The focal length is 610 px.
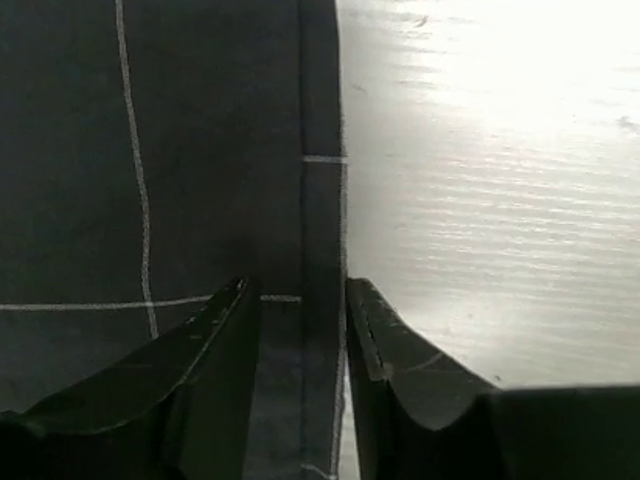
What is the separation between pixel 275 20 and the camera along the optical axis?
0.126 m

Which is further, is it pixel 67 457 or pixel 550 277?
pixel 550 277

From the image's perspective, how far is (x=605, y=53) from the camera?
137 mm

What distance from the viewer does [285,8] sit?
0.125 metres

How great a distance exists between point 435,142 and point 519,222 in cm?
2.9

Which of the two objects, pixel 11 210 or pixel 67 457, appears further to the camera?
pixel 11 210

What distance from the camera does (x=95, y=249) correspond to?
14.4 cm

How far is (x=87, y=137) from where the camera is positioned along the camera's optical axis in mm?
135

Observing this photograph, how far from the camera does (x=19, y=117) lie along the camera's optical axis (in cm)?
13.3

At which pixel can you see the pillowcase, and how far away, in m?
(8, 75), 0.130 m

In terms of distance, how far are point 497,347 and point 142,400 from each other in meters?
0.107

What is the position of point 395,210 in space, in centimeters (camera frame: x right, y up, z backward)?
(1.8, 0.7, -14.9)

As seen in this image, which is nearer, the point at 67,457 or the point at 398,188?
the point at 67,457

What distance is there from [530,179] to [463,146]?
18mm

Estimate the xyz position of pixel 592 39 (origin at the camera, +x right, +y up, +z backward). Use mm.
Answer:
(62, 46, -136)

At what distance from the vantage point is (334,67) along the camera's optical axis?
13.0 cm

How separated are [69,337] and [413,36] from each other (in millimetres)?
110

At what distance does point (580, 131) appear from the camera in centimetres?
14.2
